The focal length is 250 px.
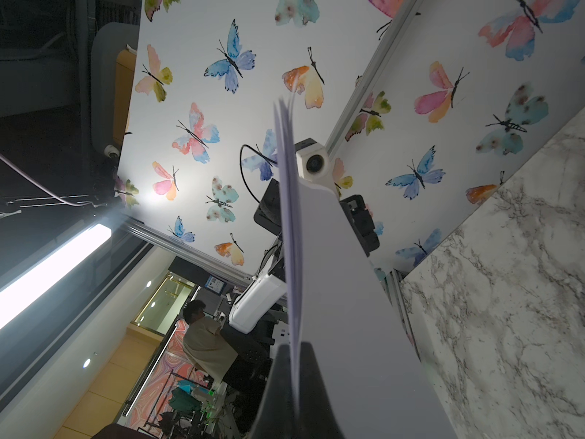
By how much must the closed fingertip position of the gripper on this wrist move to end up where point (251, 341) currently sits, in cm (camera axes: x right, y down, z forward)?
(-8.3, 18.4, 41.2)

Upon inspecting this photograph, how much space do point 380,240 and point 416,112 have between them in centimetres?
35.4

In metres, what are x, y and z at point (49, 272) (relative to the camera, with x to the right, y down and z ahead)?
(-0.608, 0.124, 0.600)

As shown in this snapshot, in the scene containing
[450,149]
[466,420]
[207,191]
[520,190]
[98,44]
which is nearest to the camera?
[466,420]

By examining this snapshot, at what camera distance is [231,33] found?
1.876 feet

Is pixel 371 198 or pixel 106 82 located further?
pixel 106 82

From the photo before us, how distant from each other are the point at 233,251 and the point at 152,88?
0.509m

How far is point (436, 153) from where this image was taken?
0.629 m

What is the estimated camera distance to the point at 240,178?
74.1 cm

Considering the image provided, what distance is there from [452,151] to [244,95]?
1.782ft

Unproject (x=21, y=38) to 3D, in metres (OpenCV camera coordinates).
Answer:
(-2.069, -1.280, 1.821)

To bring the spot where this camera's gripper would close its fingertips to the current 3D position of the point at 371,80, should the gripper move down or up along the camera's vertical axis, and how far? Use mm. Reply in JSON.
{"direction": "up", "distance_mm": 328}

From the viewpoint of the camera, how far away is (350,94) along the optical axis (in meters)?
0.591

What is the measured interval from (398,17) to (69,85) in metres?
2.631

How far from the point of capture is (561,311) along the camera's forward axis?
1.260 feet

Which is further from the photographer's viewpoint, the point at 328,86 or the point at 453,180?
the point at 453,180

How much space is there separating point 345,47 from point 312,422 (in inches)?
25.30

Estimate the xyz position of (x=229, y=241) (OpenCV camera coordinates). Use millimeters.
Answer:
(-216, 69, 841)

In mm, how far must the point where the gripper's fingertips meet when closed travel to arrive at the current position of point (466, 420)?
539

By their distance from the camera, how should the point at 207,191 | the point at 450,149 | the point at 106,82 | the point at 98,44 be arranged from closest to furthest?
the point at 450,149 < the point at 207,191 < the point at 98,44 < the point at 106,82

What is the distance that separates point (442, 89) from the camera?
1.837ft

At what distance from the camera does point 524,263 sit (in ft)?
1.516

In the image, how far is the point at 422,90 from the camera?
566mm

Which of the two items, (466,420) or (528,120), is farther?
(528,120)

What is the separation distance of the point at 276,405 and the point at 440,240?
807 mm

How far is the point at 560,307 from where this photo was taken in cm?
38.7

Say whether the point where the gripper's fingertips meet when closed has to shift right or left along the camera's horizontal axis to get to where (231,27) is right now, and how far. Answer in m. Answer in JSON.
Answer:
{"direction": "left", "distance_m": 0.141}
